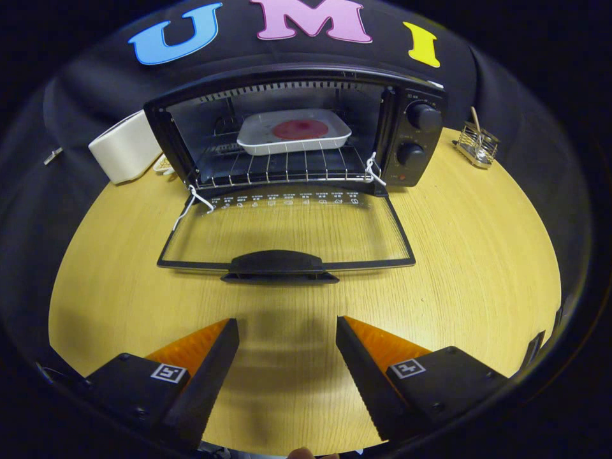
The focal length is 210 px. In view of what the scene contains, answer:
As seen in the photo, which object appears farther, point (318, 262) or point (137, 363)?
point (318, 262)

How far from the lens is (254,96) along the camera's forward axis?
32.2 cm

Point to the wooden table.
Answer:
(479, 255)

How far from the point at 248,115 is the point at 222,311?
1.307ft

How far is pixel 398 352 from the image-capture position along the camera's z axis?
0.086m

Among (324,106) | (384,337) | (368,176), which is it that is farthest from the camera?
(324,106)

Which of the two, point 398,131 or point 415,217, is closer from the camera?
point 398,131

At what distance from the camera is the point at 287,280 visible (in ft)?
0.664

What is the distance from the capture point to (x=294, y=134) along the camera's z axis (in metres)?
0.267

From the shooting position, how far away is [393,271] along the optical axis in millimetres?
221

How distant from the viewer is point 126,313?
181 millimetres

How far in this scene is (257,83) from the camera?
0.478 feet

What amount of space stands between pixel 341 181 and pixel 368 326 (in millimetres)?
185

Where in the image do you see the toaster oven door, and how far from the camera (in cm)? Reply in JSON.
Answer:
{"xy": [289, 232], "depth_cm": 25.7}

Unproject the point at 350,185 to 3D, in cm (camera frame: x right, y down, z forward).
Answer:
(5.6, -6.1, 24.8)

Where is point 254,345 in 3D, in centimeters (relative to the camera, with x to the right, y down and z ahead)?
(-4.8, 13.2, 17.2)

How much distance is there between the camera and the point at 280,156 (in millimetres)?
259

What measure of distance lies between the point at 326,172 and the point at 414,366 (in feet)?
0.747

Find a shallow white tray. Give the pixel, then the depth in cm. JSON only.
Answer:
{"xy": [295, 133], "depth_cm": 26.9}

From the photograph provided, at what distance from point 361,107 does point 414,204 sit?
187 millimetres
